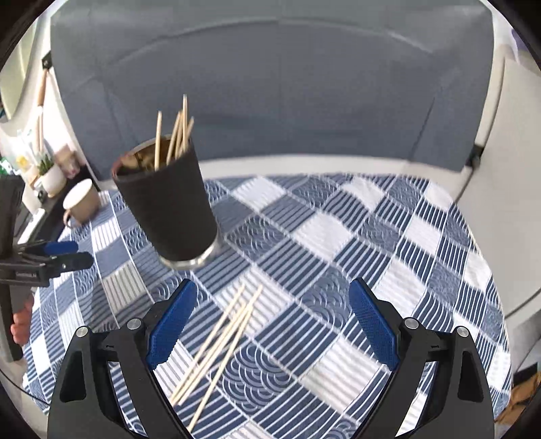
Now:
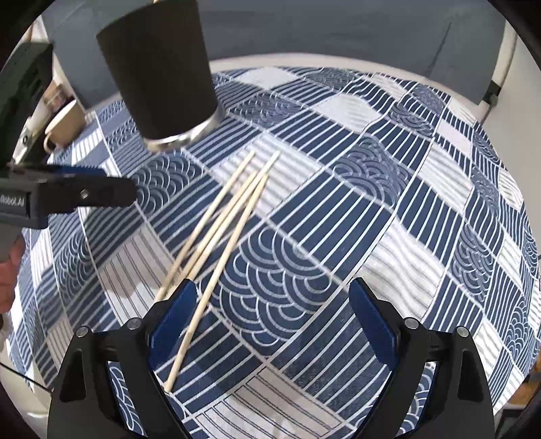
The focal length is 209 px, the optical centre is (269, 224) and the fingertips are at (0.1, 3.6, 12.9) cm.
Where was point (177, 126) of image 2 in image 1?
[186, 248]
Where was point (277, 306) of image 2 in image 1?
[257, 390]
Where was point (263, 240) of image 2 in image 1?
[249, 351]
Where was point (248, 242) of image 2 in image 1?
[240, 352]
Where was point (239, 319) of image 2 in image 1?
[234, 395]
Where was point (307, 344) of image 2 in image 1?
[274, 410]
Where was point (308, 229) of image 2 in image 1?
[278, 345]
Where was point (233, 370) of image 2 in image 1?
[227, 423]
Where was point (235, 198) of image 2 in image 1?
[232, 322]
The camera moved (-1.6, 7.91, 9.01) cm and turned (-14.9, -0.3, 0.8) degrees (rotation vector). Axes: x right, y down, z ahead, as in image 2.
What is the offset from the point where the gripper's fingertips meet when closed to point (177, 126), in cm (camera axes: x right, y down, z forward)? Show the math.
Match in image 1: (186, 248)
Lens distortion: too large to triangulate
Depth ≈ 19.1 cm
Right of the camera ≈ -10.0 cm
Down from the camera ≈ -10.6 cm
From the fingertips = (right, down, depth) - fingertips = (-10.0, -10.6, 19.1) - (0.1, 3.6, 12.9) = (-10.1, -14.2, 6.2) cm
If I closed now, would that point be between the fingertips? no
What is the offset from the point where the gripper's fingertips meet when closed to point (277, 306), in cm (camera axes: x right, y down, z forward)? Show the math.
Match in image 1: (257, 390)
Lens distortion: too large to triangulate
Depth ≈ 13.2 cm
Right of the camera ≈ 0.5 cm
Down from the camera ≈ 5.5 cm
From the fingertips = (right, down, depth) - fingertips = (0.5, 5.5, 13.2) - (0.1, 3.6, 12.9) = (0.4, 1.9, 0.3) cm
If I closed now, would that point be between the fingertips? no
